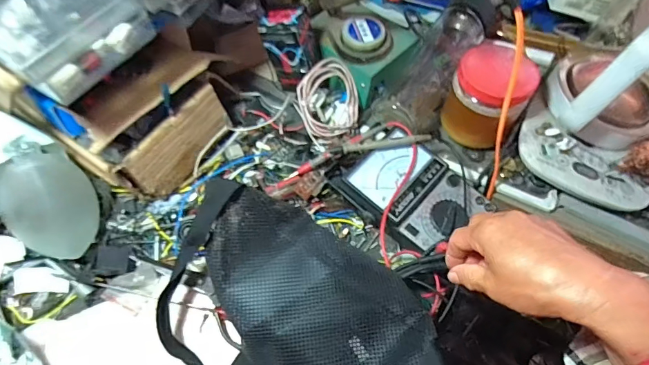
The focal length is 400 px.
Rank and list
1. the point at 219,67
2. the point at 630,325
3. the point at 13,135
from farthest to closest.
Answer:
the point at 219,67
the point at 13,135
the point at 630,325

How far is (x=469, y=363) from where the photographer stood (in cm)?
111.0

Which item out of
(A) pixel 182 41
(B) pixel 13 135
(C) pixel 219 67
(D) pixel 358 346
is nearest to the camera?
(D) pixel 358 346

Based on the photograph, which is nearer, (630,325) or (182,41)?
(630,325)

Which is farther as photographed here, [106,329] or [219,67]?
[219,67]

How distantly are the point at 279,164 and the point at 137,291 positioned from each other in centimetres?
23.2

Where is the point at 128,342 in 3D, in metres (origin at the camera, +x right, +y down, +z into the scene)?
(-0.216, 0.177, 0.442)

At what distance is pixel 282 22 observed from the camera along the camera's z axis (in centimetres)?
47.6

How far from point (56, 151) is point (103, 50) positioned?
0.593 ft

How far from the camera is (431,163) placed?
19.48 inches

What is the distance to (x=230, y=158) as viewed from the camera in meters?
0.525

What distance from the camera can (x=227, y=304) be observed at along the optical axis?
396mm

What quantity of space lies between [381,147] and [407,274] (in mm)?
159

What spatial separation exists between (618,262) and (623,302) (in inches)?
11.05

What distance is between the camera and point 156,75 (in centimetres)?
48.2

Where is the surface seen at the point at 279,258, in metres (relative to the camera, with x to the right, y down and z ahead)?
(-0.047, 0.079, 0.412)

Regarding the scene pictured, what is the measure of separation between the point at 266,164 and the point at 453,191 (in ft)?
0.801

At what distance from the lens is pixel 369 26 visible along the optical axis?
1.726 ft

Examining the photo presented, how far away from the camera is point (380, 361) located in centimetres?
37.9

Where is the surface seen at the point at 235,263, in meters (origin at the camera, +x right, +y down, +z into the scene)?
(-0.090, 0.082, 0.403)

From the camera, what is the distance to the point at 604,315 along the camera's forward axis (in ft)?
0.858

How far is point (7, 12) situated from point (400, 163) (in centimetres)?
41.2

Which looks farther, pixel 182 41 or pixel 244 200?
pixel 182 41
